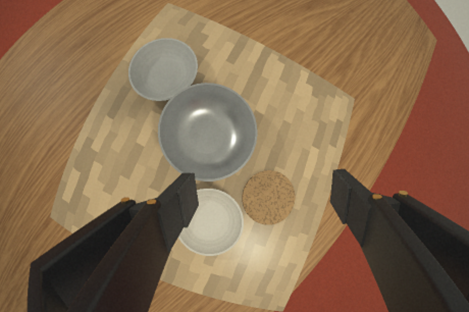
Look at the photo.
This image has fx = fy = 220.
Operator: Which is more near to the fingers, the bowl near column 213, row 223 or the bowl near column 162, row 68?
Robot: The bowl near column 213, row 223.
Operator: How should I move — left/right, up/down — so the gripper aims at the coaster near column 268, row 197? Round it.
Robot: Right 1 cm and down 11 cm.
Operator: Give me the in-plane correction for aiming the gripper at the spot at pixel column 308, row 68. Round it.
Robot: Right 9 cm and up 11 cm.
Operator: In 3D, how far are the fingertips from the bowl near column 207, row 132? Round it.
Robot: Around 23 cm.
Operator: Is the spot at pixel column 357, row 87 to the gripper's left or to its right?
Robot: Right.
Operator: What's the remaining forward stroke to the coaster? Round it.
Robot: Around 20 cm.
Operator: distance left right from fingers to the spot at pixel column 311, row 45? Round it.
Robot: Right 11 cm.
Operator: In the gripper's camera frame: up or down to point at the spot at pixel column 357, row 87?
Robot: Up.
